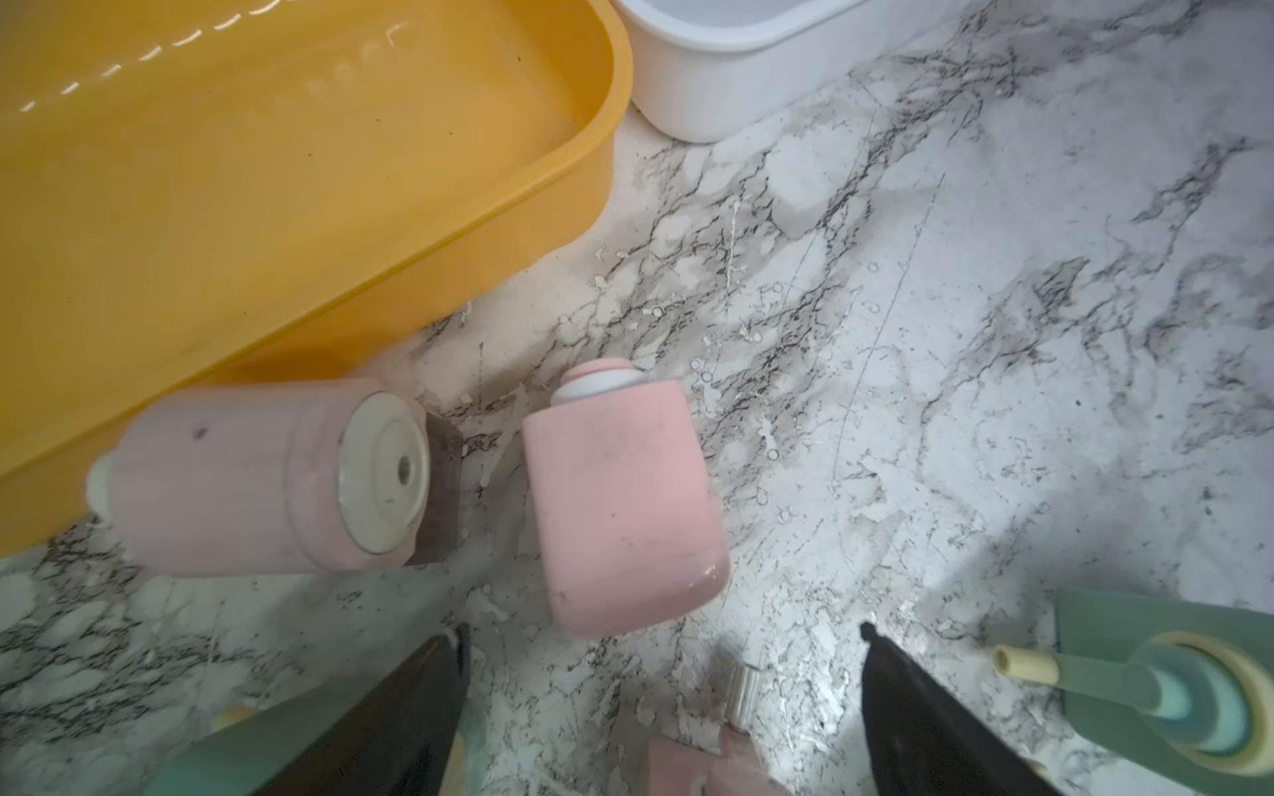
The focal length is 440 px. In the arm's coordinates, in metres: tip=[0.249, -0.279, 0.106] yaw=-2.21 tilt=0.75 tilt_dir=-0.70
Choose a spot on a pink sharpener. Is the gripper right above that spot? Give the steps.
Pink sharpener: pixel (620, 503)
Going straight down, the gripper lands at: (646, 632)
Offset right in the picture ≈ -0.007 m
Offset up in the picture ≈ 0.032 m
Picture right, in the arm's axes = (cos(yaw), sin(yaw)) = (cos(-2.21), sin(-2.21)) = (-0.597, -0.803)
Picture up, in the arm's axes = (-sin(yaw), cos(yaw)) = (0.803, -0.597)
Move = offset right × picture right + offset up × picture up = -0.007 × (-0.597, -0.803) + 0.032 × (0.803, -0.597) = (0.030, -0.013) m
New position = tip + move = (0.249, -0.279) + (0.030, -0.013) = (0.279, -0.292) m
Distance to move = √(0.030² + (-0.013)²) = 0.033 m
Lined up (within 0.02 m)? 0.033 ≥ 0.02, so no
